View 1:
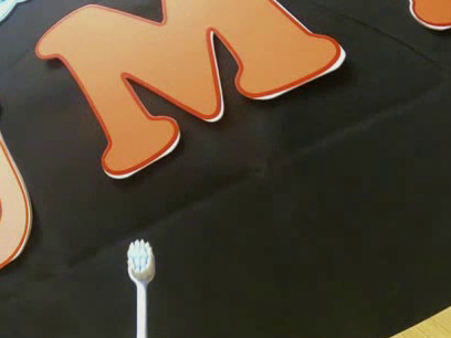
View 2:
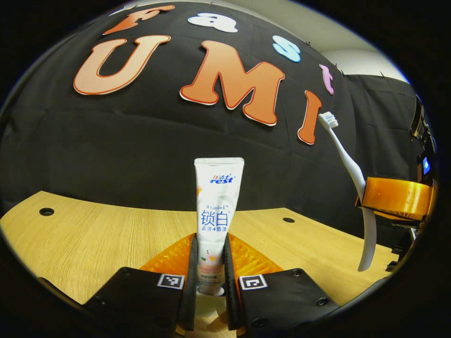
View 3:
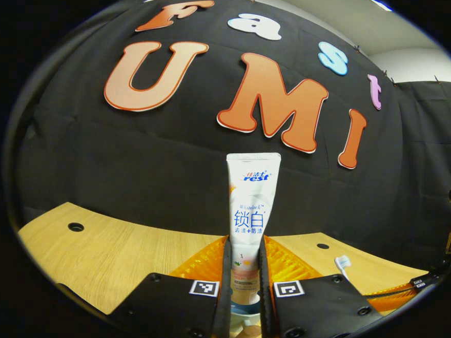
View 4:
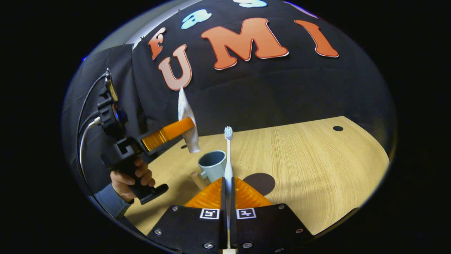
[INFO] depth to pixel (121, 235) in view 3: 37.8 cm
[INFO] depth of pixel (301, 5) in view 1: 42.8 cm
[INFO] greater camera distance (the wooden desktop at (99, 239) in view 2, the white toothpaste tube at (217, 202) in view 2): The wooden desktop
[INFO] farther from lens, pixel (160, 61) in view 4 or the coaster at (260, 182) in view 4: Pixel (160, 61) in view 4
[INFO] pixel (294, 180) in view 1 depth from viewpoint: 41.6 cm
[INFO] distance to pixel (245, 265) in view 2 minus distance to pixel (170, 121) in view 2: -31.4 cm
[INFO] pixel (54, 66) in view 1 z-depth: 49.1 cm
